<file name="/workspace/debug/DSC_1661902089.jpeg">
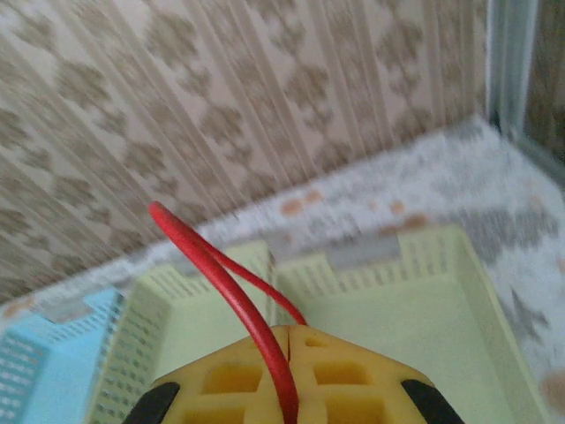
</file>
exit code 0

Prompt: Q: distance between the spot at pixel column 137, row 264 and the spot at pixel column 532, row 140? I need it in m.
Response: around 0.700 metres

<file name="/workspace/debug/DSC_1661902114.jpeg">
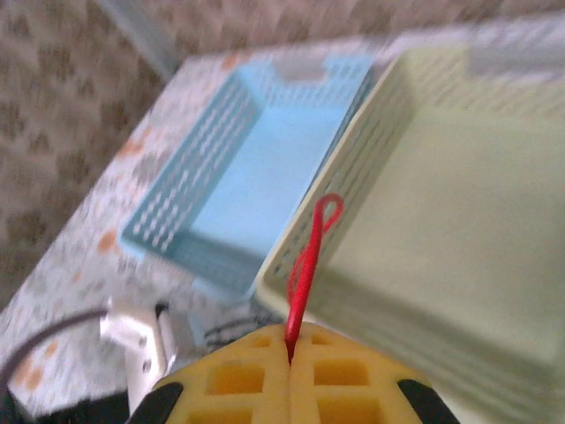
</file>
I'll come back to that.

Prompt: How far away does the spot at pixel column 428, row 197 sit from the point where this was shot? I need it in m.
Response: around 0.342 metres

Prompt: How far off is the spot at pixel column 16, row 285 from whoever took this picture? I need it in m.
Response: around 0.641 metres

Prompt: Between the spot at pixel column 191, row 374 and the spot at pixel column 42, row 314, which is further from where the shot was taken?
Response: the spot at pixel column 42, row 314

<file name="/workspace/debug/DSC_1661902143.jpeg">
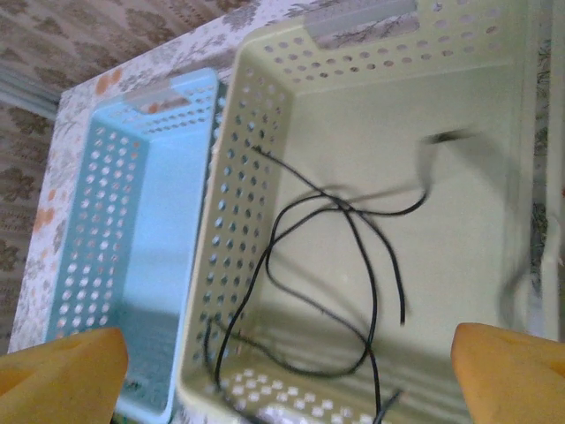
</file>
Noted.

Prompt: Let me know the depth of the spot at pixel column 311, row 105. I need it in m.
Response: around 0.335 metres

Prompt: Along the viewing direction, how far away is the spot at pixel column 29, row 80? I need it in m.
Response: around 0.656 metres

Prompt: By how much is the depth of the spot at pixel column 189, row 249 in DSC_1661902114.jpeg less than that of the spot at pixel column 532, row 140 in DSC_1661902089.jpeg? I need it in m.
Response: 0.080 metres

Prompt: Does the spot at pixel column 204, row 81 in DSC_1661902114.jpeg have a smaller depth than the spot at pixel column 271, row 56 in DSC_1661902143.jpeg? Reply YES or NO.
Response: NO

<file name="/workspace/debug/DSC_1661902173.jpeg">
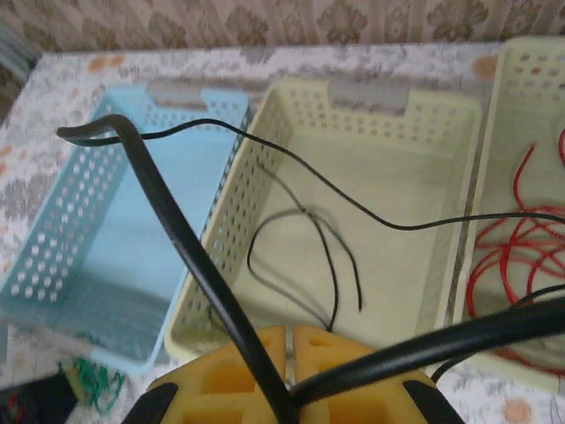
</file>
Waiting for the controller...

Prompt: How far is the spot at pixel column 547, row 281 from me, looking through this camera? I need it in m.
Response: around 0.306 metres

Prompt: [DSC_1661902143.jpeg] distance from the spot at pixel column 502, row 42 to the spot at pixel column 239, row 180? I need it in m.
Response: around 0.217 metres

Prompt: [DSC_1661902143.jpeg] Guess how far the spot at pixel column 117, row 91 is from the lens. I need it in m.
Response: around 0.550 metres

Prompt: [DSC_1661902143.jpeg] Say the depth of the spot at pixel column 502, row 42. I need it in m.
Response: around 0.231 metres

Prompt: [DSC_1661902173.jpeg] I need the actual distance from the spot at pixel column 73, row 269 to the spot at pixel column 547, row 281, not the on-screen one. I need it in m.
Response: around 0.515 metres

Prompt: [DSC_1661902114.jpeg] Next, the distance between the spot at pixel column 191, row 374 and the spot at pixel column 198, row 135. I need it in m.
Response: around 0.417 metres

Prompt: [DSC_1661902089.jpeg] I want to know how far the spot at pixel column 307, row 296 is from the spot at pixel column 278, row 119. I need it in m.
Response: around 0.273 metres

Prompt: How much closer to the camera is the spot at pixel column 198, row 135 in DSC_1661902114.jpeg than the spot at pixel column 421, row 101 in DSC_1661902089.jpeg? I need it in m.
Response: 0.098 metres

